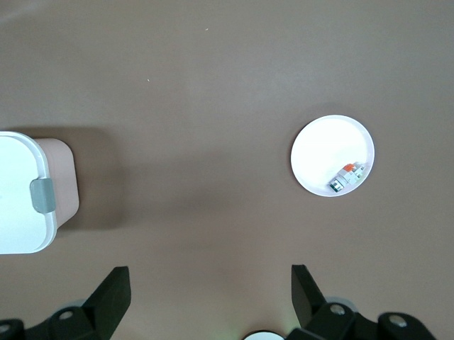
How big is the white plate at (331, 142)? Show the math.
Physical size ~ 18.6 cm
Edge pixels: (291, 155), (374, 155)
Size in pixels = 374 - 291 = 83 px
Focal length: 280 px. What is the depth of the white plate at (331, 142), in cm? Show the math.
Depth = focal length * physical size / size in pixels = 280 * 18.6 / 83 = 62.7 cm
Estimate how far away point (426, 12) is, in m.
0.562
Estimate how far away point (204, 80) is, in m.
0.603
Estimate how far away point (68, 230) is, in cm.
68.7
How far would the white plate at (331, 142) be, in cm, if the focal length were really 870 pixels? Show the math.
Depth = focal length * physical size / size in pixels = 870 * 18.6 / 83 = 195.0 cm
